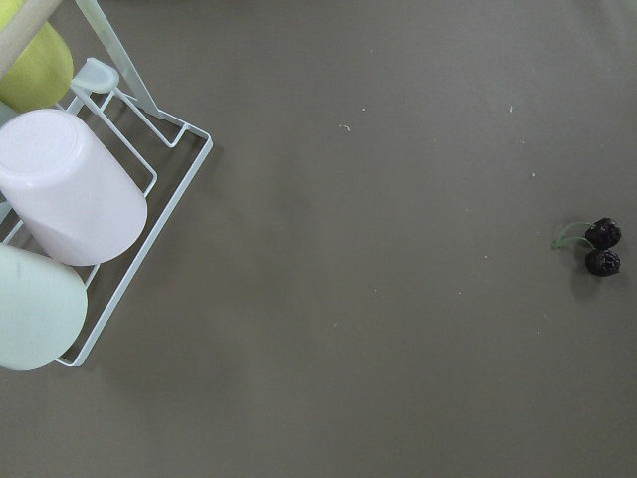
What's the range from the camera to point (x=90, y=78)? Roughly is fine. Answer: Looks like 27 cm.
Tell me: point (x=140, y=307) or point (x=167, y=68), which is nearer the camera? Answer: It's point (x=140, y=307).
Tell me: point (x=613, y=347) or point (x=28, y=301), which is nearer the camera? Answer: It's point (x=28, y=301).
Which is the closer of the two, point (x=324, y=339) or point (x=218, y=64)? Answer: Point (x=324, y=339) is closer.
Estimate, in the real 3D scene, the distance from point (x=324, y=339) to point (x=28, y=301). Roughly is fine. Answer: About 22 cm apart.
